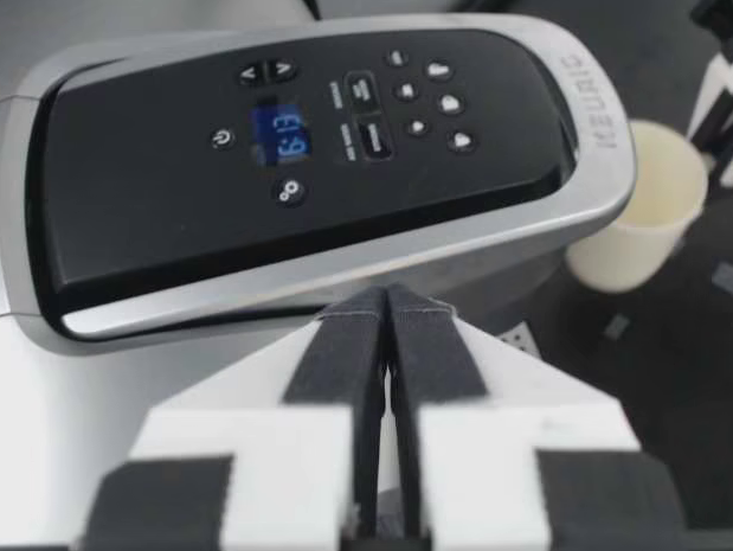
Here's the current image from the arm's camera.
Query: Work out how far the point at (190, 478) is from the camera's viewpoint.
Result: 6.1 cm
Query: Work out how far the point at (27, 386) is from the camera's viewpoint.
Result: 22.2 cm
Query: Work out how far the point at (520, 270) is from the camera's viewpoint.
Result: 26.5 cm
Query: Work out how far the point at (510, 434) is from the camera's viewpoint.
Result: 6.3 cm
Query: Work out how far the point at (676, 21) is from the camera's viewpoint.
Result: 61.6 cm
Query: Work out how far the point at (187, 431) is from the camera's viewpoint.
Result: 6.6 cm
